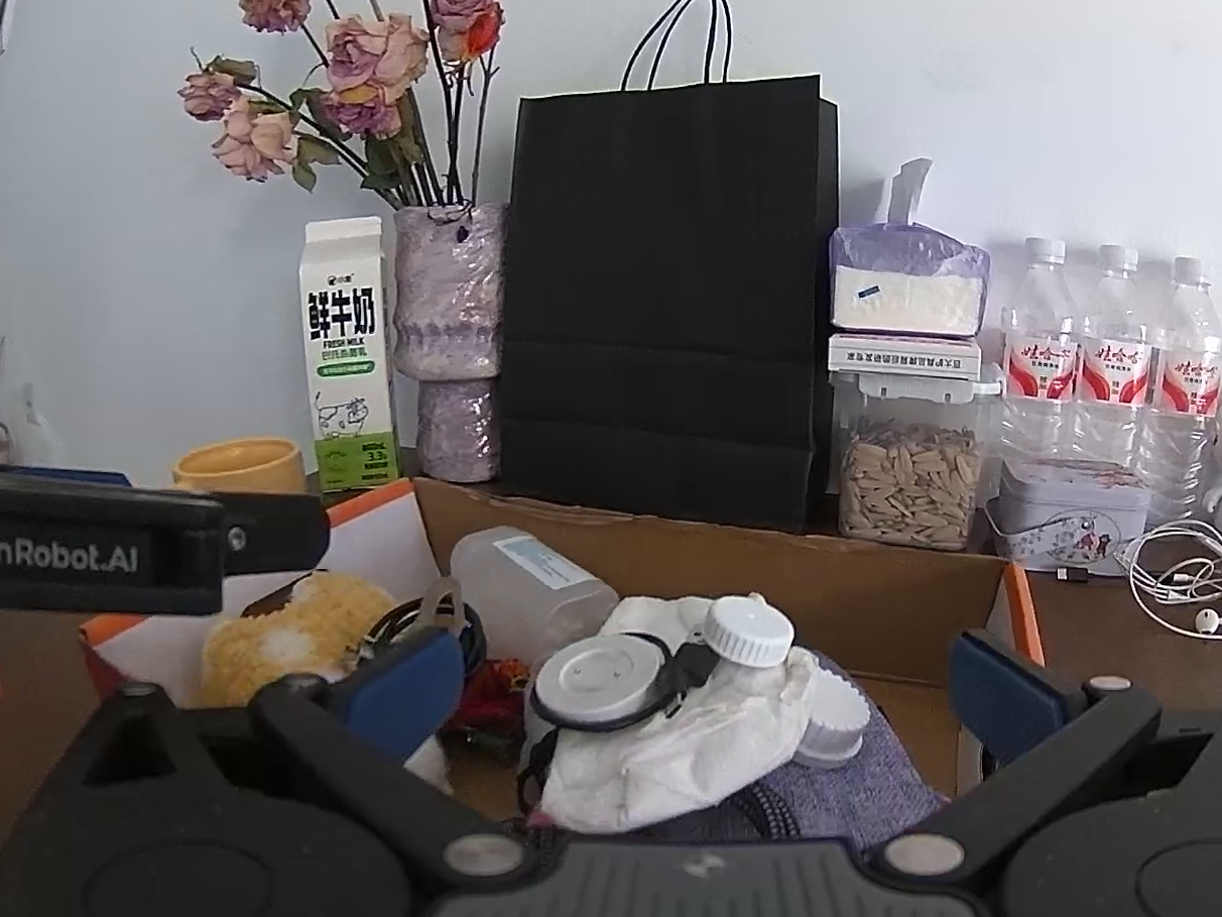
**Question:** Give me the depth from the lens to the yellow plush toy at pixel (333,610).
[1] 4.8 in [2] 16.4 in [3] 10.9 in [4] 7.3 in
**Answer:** 3

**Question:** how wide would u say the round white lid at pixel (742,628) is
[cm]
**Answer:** 2.8 cm.

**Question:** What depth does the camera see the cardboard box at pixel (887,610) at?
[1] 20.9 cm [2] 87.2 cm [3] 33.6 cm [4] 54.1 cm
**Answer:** 3

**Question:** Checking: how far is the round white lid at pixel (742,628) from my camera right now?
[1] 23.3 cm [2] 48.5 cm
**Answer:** 1

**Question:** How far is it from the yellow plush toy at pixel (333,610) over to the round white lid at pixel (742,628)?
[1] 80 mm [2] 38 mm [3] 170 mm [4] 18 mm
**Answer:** 3

